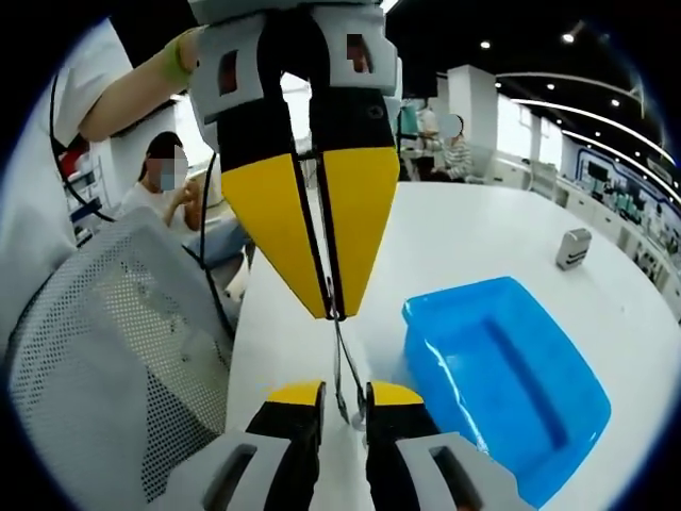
Prompt: Quick one: the spot at (365, 355) or the spot at (313, 386), which is farther out from the camera? Format: JSON
Response: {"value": "spot at (365, 355)"}

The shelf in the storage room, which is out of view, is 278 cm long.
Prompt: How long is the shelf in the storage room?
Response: The shelf in the storage room is 278 cm long.

Prompt: Estimate depth: the spot at (488, 129). Measure in inches. A rough figure will do. Format: JSON
Response: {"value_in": 108}

Prompt: What's the z-distance of the blue container at (509, 375) from the camera, in inches? A rough figure will do. Format: JSON
Response: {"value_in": 5}

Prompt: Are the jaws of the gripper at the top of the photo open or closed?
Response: The jaws are closed, or very nearly so, around something thin.

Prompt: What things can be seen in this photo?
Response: There are yellow-tipped grippers, a thin metallic object, a plastic tub, a mesh basket, a table, a small grey object and some people in a large room.

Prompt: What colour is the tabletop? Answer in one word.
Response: White

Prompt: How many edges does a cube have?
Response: Twelve edges

